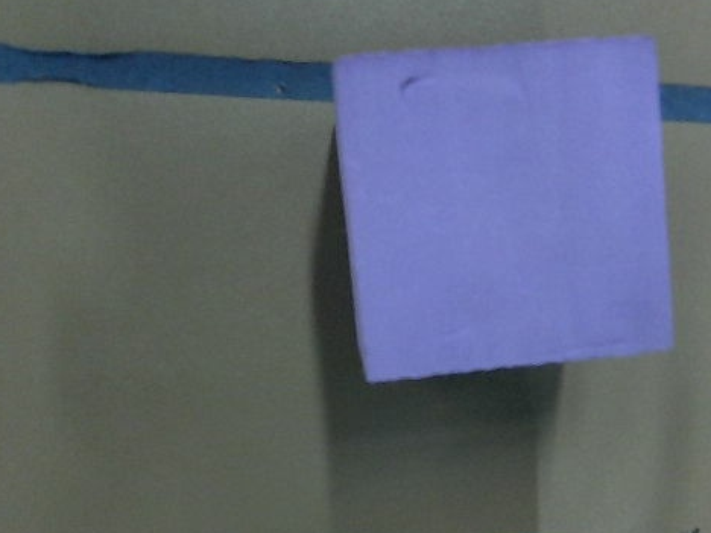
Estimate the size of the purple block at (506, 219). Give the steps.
Physical span ≈ 5.8 cm
Opposite edges: (492, 46), (519, 365)
Span in the image = √((519 − 492)² + (365 − 46)²) = 320 px
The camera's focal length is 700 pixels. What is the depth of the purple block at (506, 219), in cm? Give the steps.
Distance from the camera = focal length × physical span / span in the image = 700 × 5.8 / 320 = 12.7 cm
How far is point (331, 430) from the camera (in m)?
0.189
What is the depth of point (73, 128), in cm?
17.4
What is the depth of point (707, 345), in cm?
19.8
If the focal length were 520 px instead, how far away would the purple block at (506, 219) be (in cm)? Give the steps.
Distance from the camera = focal length × physical span / span in the image = 520 × 5.8 / 320 = 9.4 cm
